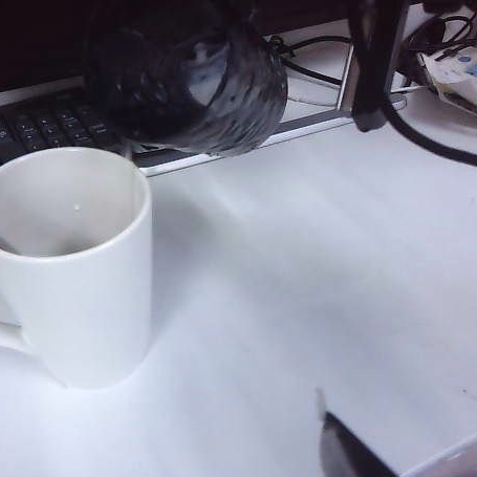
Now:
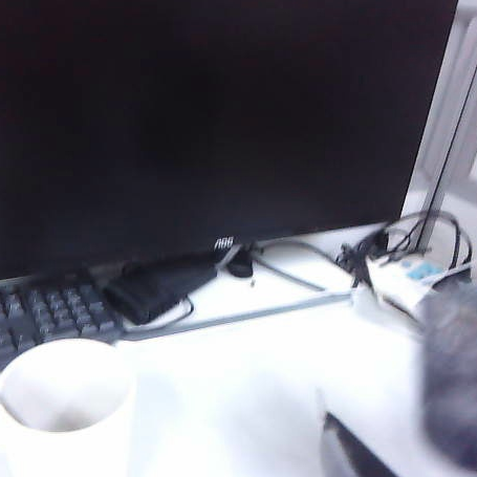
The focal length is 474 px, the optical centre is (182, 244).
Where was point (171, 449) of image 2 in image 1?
[201, 275]
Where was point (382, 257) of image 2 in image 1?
[436, 51]
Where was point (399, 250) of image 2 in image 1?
[456, 42]
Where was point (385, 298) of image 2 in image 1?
[447, 94]
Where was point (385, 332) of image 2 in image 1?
[446, 133]
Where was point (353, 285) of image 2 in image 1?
[405, 85]
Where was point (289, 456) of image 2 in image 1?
[339, 273]
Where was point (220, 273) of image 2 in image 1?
hidden
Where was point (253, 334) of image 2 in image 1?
[287, 148]
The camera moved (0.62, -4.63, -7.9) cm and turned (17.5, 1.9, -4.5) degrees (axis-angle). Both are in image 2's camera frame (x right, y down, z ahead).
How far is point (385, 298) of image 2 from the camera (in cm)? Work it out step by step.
Match in image 1: (447, 94)
Lens distortion: small
With the camera's turn undone = (447, 94) rotated by (-17.5, -1.9, 4.5) degrees = (421, 264)
Disparity in x = 421 - 385 = 36 px
Pixels from centre = 421 - 182 = 239 px
Depth = (focal length * move right - pixels from centre * move ahead) / disparity = (474 * 0.62 - 239 * (-7.9)) / 36 = (293.88 - (-1888.1)) / 36 = 2181.98 / 36 = 60.6 cm
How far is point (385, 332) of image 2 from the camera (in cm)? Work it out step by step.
Match in image 1: (446, 133)
Lens distortion: small
With the camera's turn undone = (446, 133) rotated by (-17.5, -1.9, 4.5) degrees = (423, 300)
Disparity in x = 423 - 385 = 38 px
Pixels from centre = 423 - 182 = 241 px
Depth = (focal length * move right - pixels from centre * move ahead) / disparity = (474 * 0.62 - 241 * (-7.9)) / 38 = (293.88 - (-1903.9)) / 38 = 2197.78 / 38 = 57.8 cm
